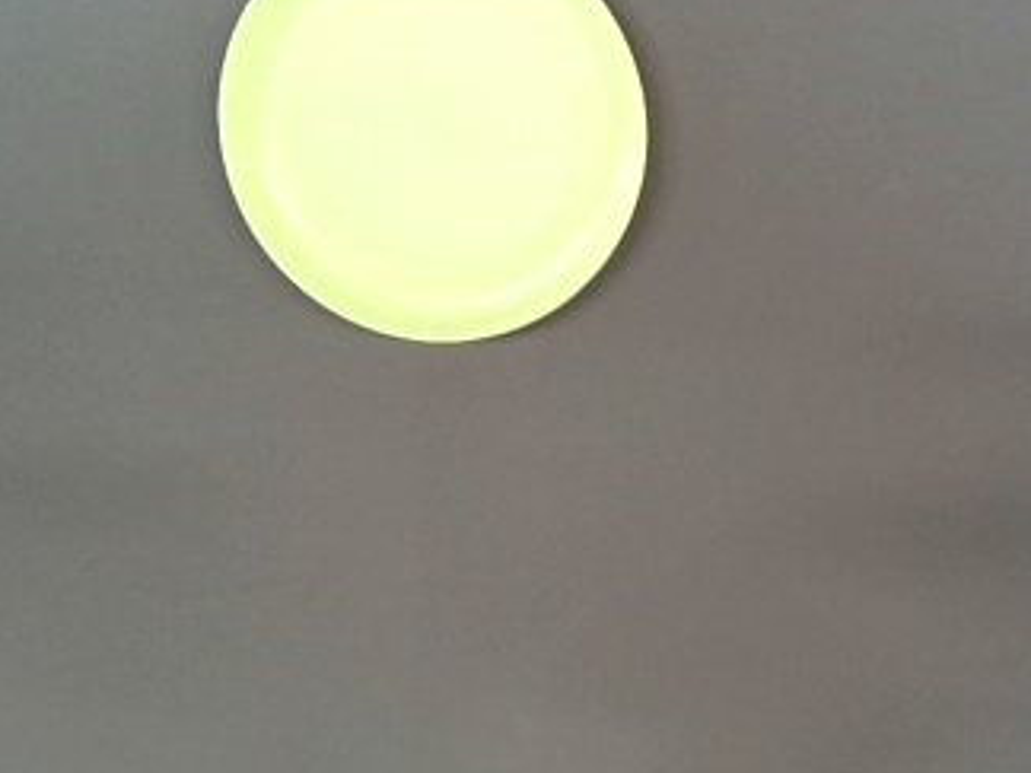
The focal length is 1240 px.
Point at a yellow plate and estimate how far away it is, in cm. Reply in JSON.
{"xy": [427, 81], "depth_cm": 54.1}
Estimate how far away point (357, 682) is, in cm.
63.8
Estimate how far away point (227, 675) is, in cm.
63.7
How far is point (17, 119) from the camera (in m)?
0.548
